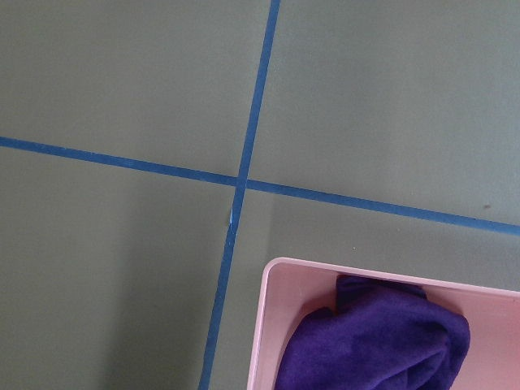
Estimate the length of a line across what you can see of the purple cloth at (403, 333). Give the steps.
True span ≈ 17.1 cm
Edge pixels: (294, 333), (469, 333)
Apparent span = 469 − 294 = 175 px
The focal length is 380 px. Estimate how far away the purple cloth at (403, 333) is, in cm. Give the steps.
Depth = focal length × true span / apparent span = 380 × 17.1 / 175 = 37.1 cm
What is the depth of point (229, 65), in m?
0.420
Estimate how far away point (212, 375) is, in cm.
37.8
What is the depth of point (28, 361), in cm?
37.7
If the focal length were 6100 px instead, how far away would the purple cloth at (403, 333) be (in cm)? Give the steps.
Depth = focal length × true span / apparent span = 6100 × 17.1 / 175 = 596.1 cm
